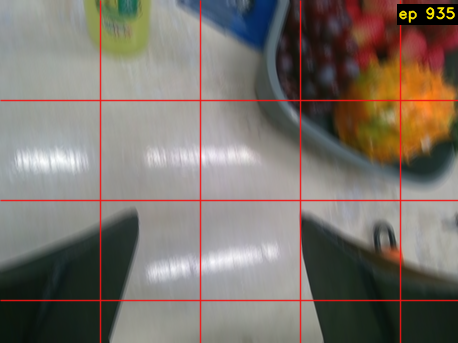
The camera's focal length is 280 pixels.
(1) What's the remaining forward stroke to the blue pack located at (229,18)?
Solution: About 9 inches.
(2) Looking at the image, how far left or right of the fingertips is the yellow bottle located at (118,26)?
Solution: Left: 3 inches.
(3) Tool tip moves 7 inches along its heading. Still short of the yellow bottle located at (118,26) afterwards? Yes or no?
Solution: No.
